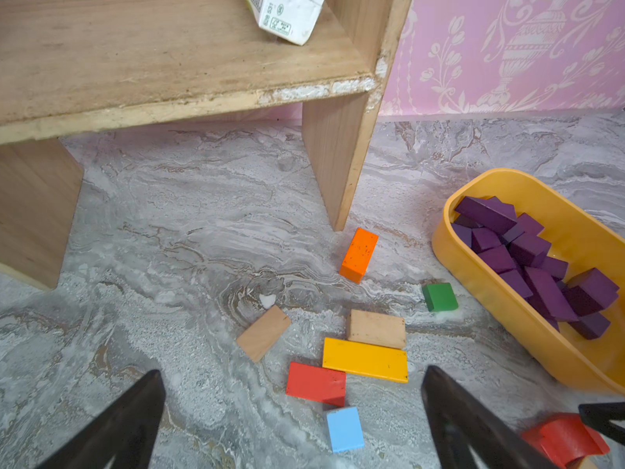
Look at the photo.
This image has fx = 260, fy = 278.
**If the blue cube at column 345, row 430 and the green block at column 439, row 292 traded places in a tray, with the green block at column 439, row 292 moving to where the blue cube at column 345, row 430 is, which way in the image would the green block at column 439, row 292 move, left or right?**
left

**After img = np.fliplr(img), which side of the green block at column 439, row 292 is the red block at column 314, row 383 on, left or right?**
right

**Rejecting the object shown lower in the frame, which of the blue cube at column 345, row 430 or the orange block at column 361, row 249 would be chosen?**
the orange block

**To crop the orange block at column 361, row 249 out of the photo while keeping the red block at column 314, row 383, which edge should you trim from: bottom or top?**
top

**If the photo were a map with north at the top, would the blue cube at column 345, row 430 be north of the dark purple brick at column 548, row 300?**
no

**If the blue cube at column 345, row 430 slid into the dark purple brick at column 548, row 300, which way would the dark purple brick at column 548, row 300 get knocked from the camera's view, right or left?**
right

